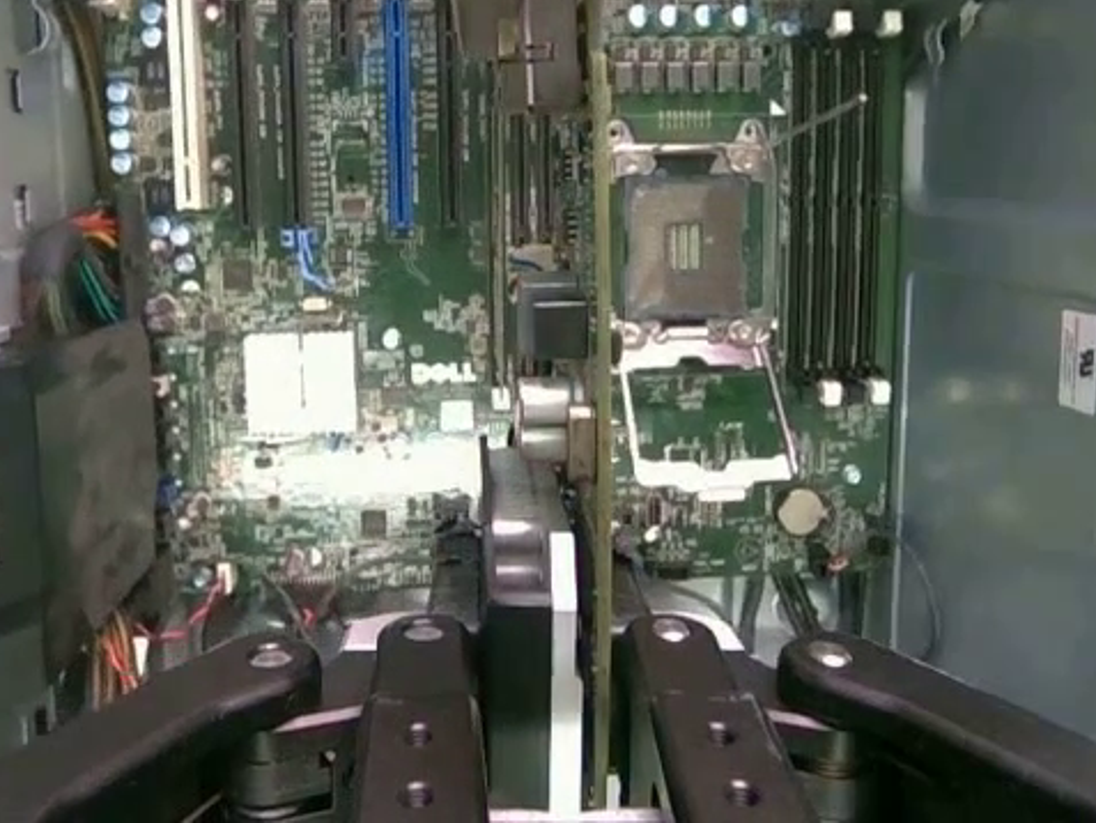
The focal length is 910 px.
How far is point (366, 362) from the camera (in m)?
0.370
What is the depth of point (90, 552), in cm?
29.1
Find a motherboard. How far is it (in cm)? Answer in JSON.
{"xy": [315, 150], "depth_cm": 36.0}
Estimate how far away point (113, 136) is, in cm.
35.0
